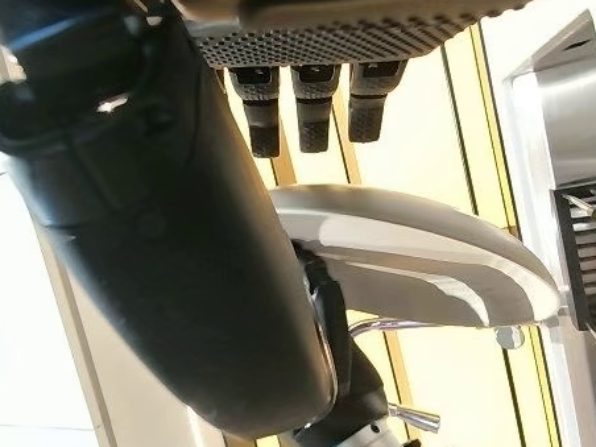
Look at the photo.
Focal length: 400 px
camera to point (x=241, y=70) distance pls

12.1 centimetres

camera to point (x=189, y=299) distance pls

6.0 centimetres

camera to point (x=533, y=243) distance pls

56.8 centimetres

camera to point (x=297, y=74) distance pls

13.9 centimetres

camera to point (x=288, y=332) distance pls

7.2 centimetres

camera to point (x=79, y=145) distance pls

4.6 centimetres

